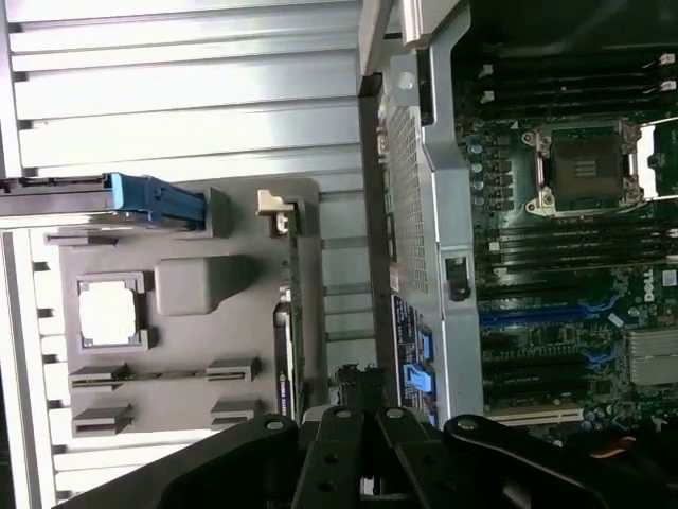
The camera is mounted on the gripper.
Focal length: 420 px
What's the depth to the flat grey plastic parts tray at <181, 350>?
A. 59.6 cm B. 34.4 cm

B

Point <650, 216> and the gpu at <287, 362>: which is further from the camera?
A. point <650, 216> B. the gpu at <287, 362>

A

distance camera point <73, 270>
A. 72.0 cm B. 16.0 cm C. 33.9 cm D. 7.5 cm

C

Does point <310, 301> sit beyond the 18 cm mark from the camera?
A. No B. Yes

B

